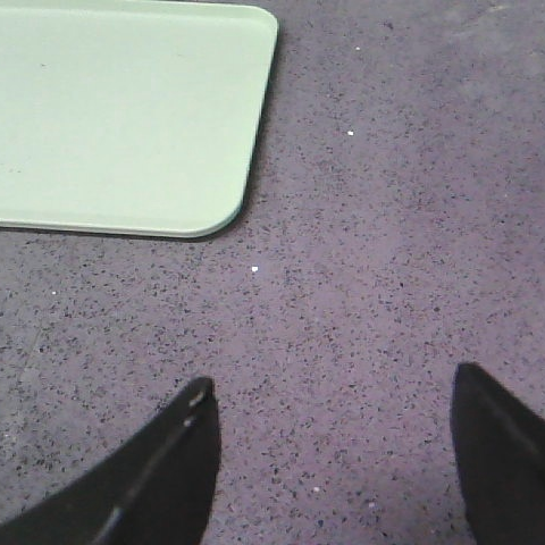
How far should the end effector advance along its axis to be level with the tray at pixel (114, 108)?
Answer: 35.7 centimeters
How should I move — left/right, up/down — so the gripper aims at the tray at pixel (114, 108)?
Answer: 17.5 centimeters left; 2.7 centimeters up
